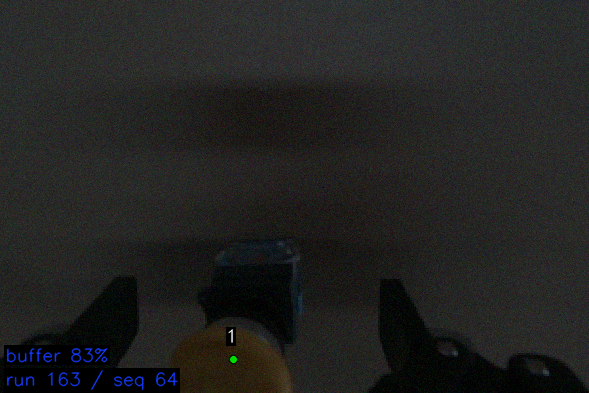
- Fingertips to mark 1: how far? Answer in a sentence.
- The separation between the fingertips and mark 1 measures 4.7 centimetres.
